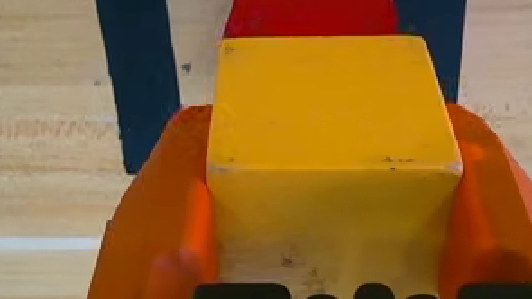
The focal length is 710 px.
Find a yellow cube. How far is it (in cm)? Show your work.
Pixel: (332, 161)
Edges: (208, 170), (460, 170)
Span in the image = 460 − 208 = 252 px
Real span ≈ 4.2 cm
Depth = focal length × real span ÷ span in the image = 710 × 4.2 ÷ 252 = 11.8 cm
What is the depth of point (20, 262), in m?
0.25
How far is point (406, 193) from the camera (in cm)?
12.0
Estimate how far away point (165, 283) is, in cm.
9.8
